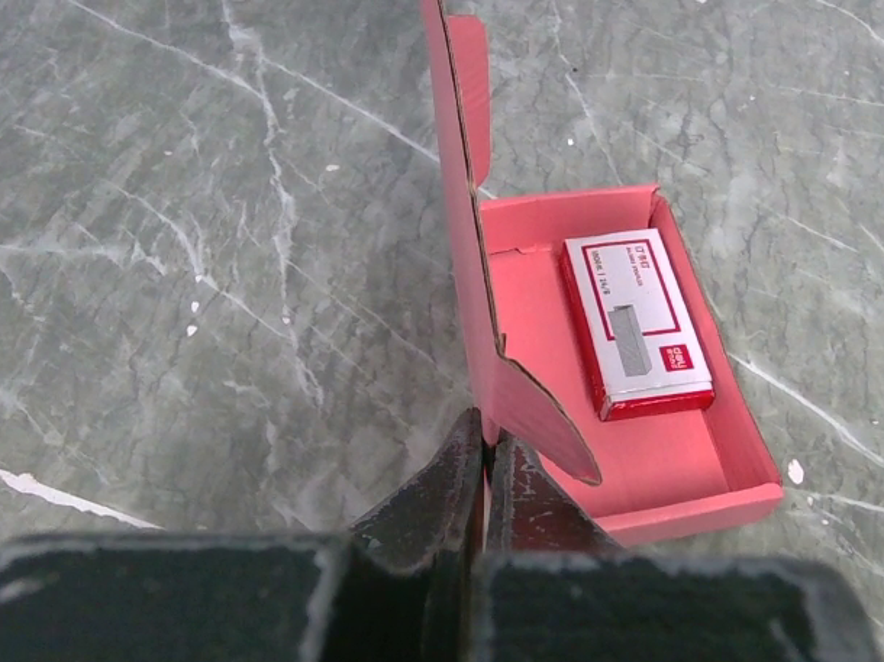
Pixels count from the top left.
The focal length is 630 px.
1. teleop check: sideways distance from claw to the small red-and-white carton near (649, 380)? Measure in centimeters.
right: 4.8 centimeters
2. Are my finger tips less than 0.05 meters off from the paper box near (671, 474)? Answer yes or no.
no
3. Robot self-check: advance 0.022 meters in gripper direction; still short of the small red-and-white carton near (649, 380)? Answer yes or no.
yes
